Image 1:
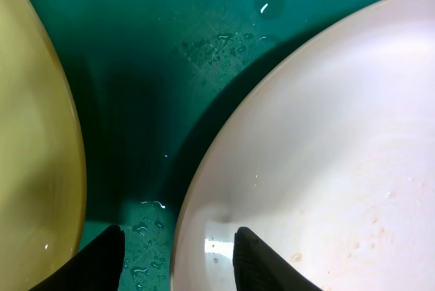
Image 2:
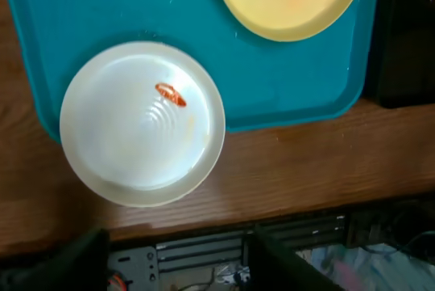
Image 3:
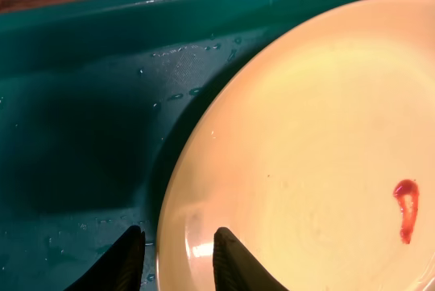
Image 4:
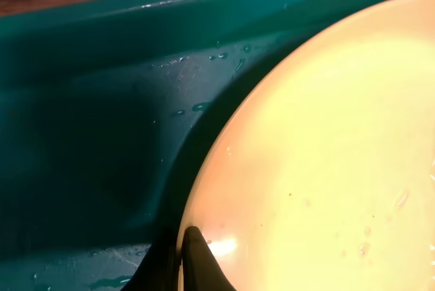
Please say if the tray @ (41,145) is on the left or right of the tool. Left.
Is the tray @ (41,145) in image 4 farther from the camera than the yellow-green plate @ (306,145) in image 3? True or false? False.
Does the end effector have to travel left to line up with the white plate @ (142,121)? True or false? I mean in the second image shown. True.
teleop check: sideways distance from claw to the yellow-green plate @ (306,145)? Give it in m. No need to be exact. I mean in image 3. Right: 0.06 meters.
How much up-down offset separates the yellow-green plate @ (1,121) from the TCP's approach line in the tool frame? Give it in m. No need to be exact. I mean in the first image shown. Up: 0.04 meters.
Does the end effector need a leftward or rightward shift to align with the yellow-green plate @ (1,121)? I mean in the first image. Left.
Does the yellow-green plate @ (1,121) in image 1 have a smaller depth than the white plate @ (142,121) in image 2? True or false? True.
